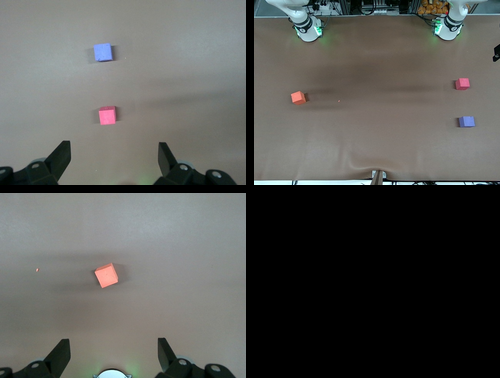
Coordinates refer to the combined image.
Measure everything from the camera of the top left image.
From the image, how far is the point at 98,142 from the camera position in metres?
0.673

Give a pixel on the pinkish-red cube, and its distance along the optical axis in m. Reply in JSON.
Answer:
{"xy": [107, 115], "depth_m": 0.593}

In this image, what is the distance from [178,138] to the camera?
0.673 metres

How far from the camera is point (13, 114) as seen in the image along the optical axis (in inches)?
25.53

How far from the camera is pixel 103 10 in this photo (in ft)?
1.905

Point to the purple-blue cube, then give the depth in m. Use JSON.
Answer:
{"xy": [102, 52], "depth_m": 0.553}

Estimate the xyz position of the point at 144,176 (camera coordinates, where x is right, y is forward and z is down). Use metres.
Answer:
(0.099, 0.703, 0.389)

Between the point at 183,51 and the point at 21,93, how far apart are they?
0.708 m

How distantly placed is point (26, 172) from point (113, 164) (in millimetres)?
649

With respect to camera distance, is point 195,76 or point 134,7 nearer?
point 134,7

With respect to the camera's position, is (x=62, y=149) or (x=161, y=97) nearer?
(x=62, y=149)

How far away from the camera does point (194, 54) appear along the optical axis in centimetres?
61.1

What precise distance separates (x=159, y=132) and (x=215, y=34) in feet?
1.542

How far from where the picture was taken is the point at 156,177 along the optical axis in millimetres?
704

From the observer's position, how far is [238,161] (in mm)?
693

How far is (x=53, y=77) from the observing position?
62.3 centimetres

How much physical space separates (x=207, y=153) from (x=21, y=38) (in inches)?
37.29

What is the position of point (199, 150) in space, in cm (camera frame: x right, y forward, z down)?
(34.7, 68.3, 26.2)

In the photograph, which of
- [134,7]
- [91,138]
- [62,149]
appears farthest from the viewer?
[91,138]
